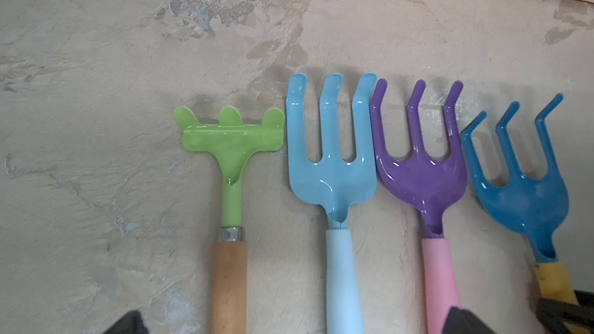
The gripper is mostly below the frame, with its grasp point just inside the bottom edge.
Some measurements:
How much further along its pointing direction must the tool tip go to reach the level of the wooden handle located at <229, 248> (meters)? 0.083
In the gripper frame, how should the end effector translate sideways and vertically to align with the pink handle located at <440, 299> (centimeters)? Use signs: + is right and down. (+9.2, +8.1)
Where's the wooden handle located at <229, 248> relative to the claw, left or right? left
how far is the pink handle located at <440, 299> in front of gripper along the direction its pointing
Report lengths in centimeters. 7.5
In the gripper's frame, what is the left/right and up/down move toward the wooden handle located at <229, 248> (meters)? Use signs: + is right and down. (-0.044, +0.047)
